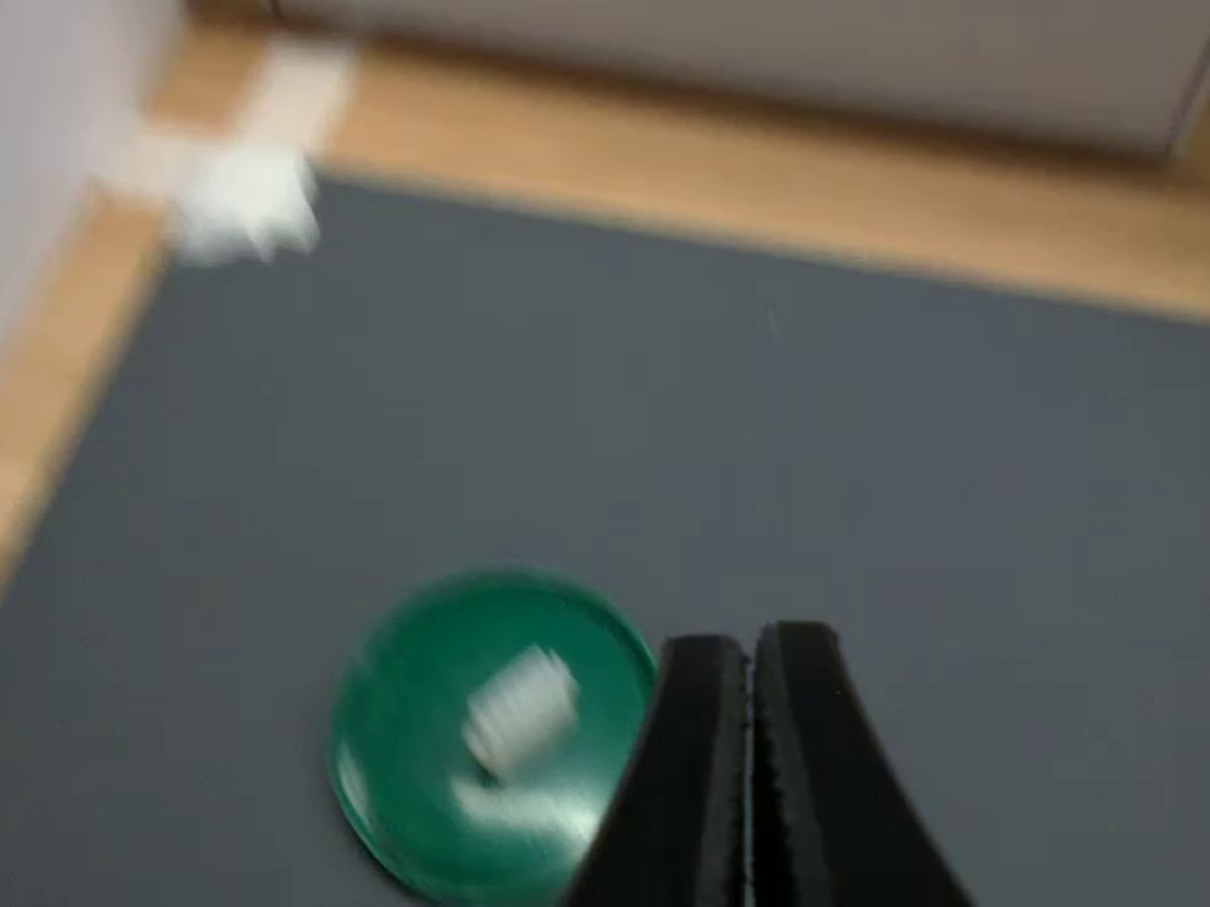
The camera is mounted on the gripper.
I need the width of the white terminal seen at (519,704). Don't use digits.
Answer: Thirty-three millimetres.
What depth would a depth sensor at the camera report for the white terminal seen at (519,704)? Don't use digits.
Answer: Three hundred seventy-three millimetres.
